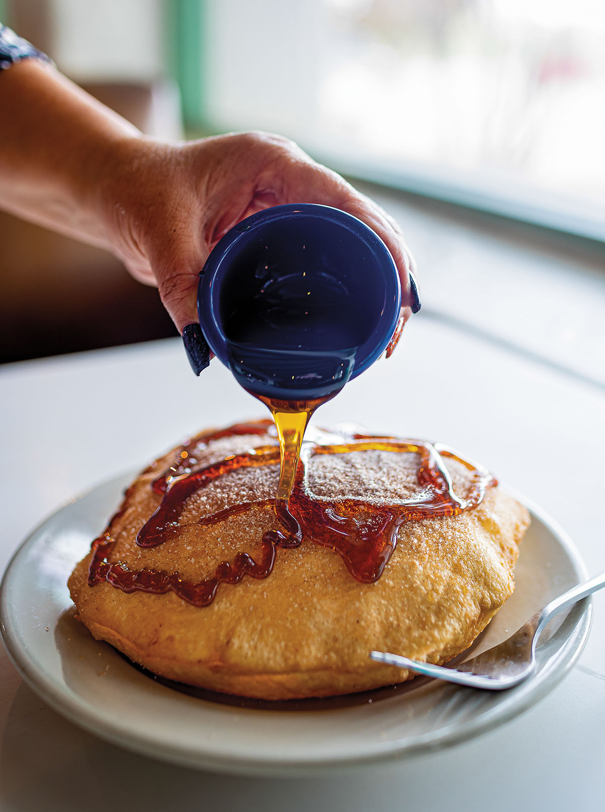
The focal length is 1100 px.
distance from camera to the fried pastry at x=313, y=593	39.8 centimetres
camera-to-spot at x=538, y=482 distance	58.0 centimetres
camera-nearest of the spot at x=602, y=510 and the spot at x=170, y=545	the spot at x=170, y=545
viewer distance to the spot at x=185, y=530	43.0 centimetres
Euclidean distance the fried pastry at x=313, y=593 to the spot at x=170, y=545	6.3 centimetres
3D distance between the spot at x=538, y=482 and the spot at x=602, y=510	4.3 centimetres
